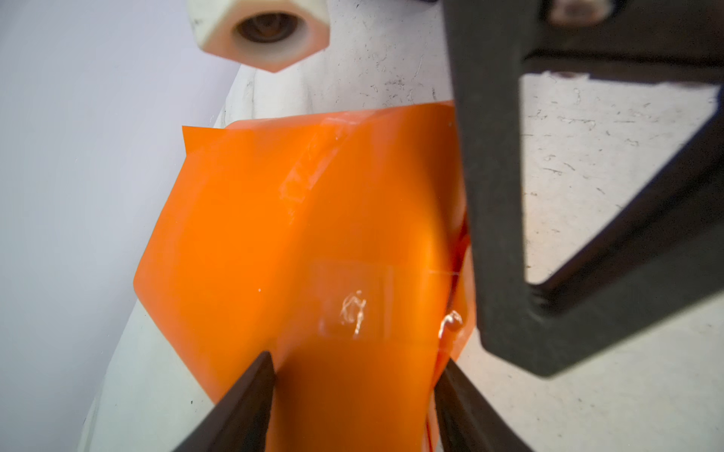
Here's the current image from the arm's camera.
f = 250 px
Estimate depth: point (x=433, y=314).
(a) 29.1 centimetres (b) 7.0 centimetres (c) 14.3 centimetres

(b) 7.0 centimetres

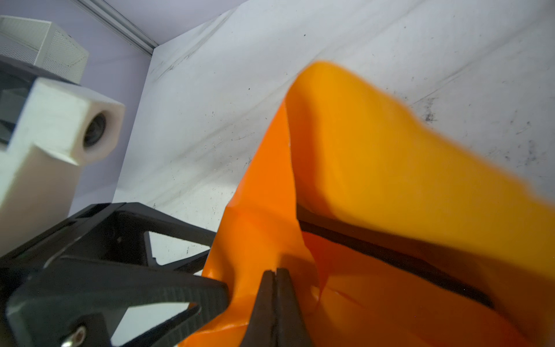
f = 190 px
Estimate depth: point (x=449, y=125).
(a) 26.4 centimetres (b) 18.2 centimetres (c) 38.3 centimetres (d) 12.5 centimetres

(b) 18.2 centimetres

